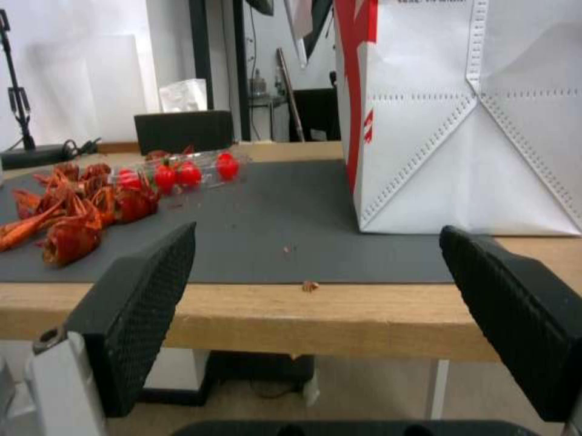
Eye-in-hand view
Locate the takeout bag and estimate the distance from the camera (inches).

<473, 121>, 10 inches

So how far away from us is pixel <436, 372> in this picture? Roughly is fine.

36 inches.

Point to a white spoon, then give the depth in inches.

I don't see any white spoon in this image.

